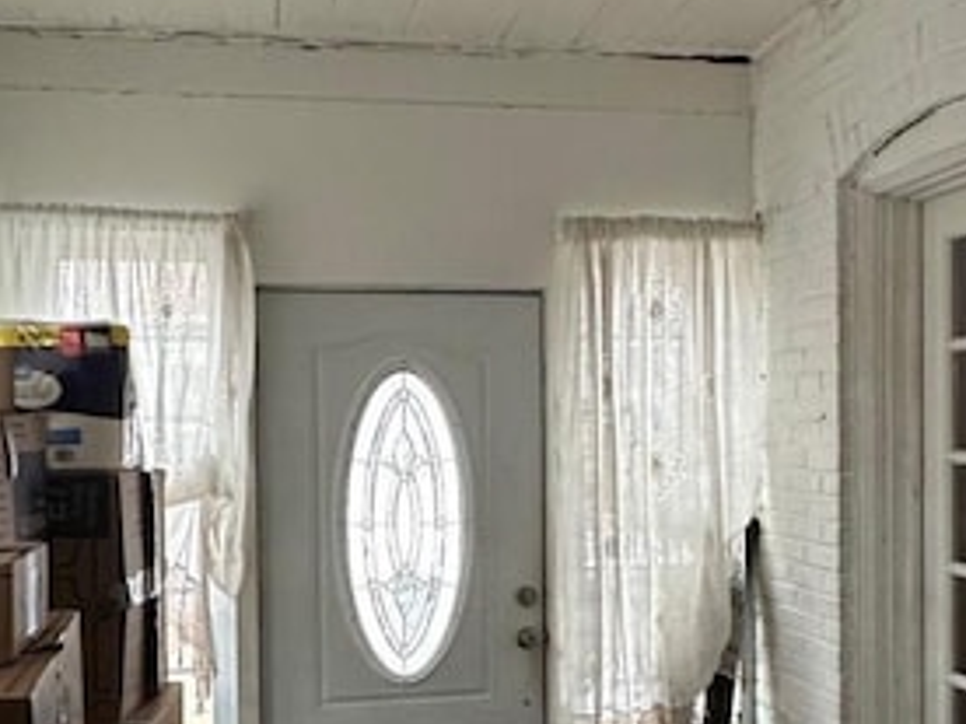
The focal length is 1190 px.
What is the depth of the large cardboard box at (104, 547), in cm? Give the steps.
Endpoints: (104, 468), (104, 612)
Actual size ≈ 22.5 cm
Size in the image = 612 − 468 = 144 px
Depth = focal length × actual size ÷ size in the image = 1190 × 22.5 ÷ 144 = 185.9 cm
